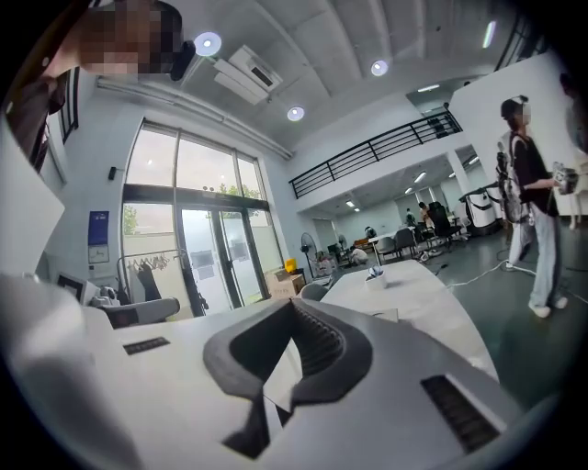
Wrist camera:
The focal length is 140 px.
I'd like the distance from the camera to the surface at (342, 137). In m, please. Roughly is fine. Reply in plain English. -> The surface at (342, 137) appears at a camera distance of 4.2 m.
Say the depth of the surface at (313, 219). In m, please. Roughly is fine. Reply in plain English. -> The camera is separated from the surface at (313, 219) by 6.6 m.
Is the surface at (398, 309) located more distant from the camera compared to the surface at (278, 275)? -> no
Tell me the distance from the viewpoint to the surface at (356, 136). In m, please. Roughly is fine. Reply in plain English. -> The surface at (356, 136) has a depth from the camera of 3.9 m.
